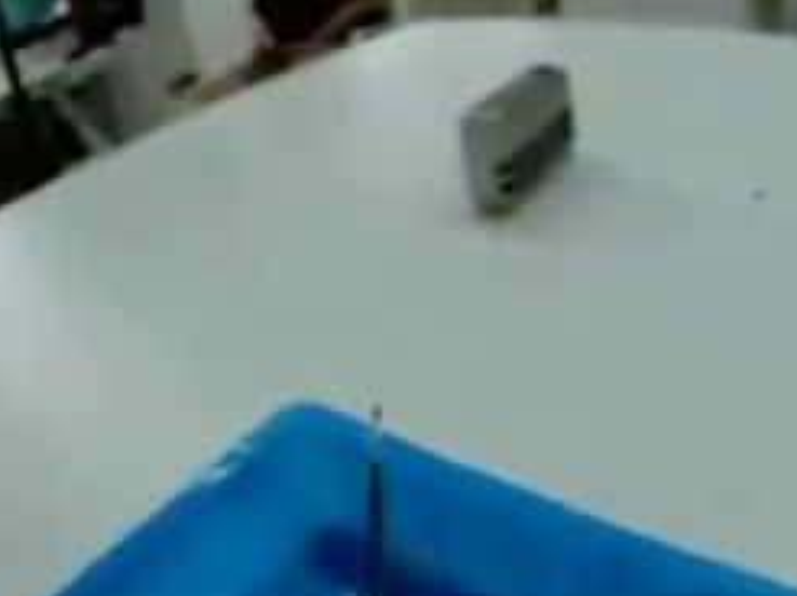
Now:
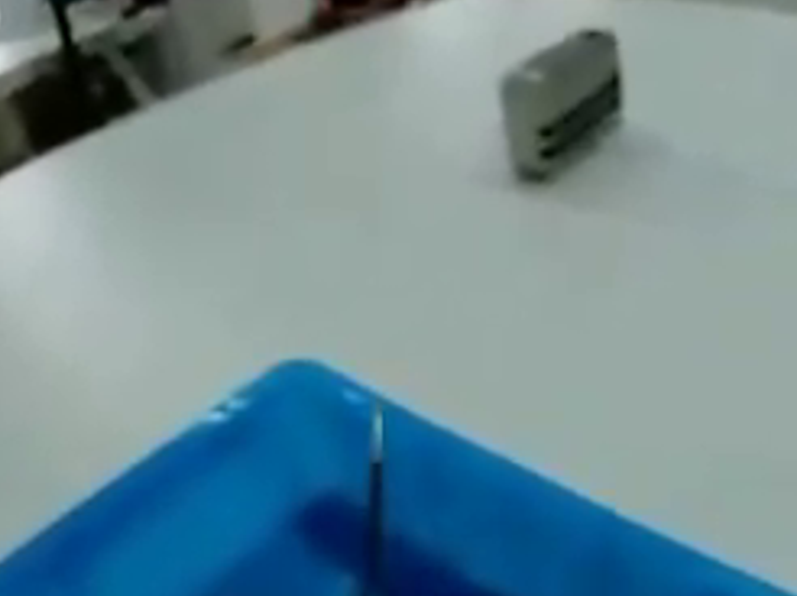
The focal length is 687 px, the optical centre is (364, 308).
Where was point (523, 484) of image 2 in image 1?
[523, 504]
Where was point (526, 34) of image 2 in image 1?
[477, 70]
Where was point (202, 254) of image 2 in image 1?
[179, 301]
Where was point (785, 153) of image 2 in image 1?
[734, 173]
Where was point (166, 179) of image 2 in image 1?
[134, 227]
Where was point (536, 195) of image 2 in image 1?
[498, 229]
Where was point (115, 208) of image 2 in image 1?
[86, 258]
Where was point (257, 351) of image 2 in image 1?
[248, 395]
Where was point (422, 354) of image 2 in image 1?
[405, 389]
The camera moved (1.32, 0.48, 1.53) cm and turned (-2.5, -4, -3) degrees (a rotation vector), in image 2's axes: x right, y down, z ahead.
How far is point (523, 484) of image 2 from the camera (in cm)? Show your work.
Same point in image 1: (523, 504)
Lens distortion: too large to triangulate
Estimated depth ≈ 14.9 cm
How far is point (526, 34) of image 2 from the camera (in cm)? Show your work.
Same point in image 1: (477, 70)
Lens distortion: too large to triangulate
Estimated depth ≈ 74.4 cm
